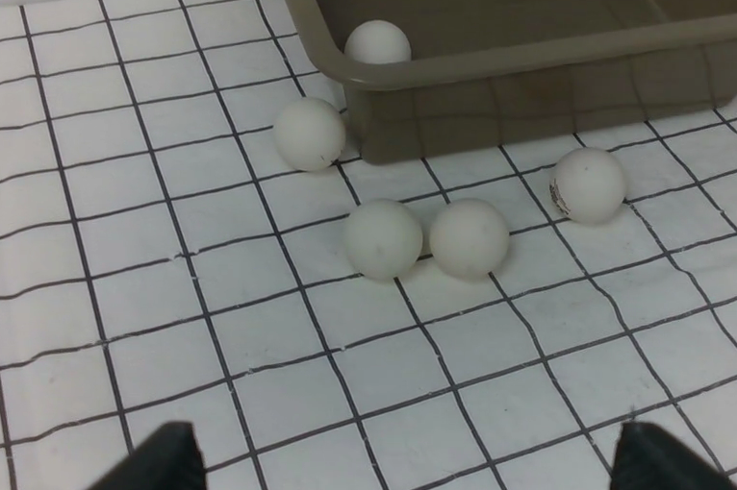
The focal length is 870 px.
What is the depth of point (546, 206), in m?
0.486
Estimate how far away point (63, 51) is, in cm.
53.5
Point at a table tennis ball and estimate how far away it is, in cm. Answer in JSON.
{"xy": [470, 233], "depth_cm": 42.8}
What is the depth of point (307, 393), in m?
0.398
